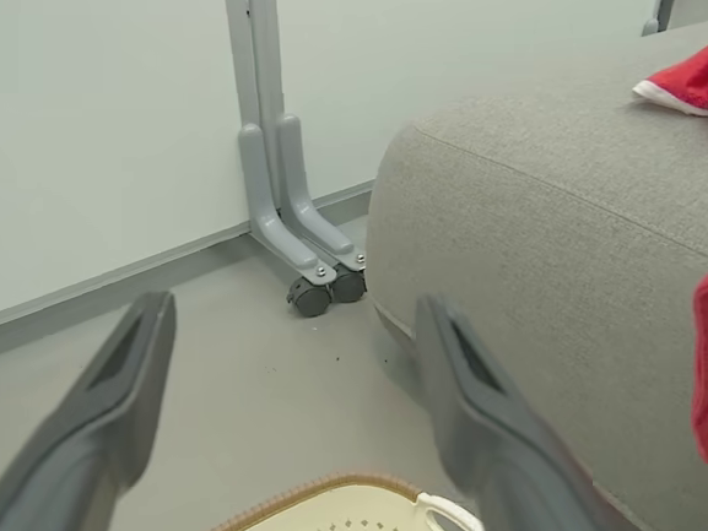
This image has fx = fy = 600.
Which one's further back, the point at 554,31 or the point at 347,278? Tell me briefly. -> It's the point at 554,31.
Does the point at 646,413 appear closer to the camera than the point at 308,249 in this picture? True or false? -> True.
Depth comparison between the point at 595,288 and the point at 372,255: which is farther? Tell me briefly. -> The point at 372,255, I'd say.
please estimate depth for the point at 528,453
In centimeters, please. Tell me briefly. -> Its depth is about 8.1 cm.
How far is the point at 347,278 away from the point at 528,453? In centimeters, please. Tell me briefly. -> The distance is about 79.4 cm.
Can you estimate how far the point at 308,249 is from the point at 372,255? In centimeters, please. Tell me briefly. -> They're about 25.2 cm apart.
Can you estimate how far the point at 554,31 is from the point at 595,288? In centimeters, please. Tell me briefly. -> Estimated: 92.3 cm.
